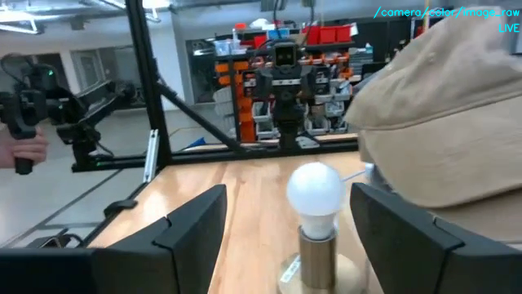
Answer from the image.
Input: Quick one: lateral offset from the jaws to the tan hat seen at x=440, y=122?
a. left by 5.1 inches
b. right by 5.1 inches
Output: b
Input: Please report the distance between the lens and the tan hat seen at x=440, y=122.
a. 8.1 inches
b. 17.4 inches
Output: a
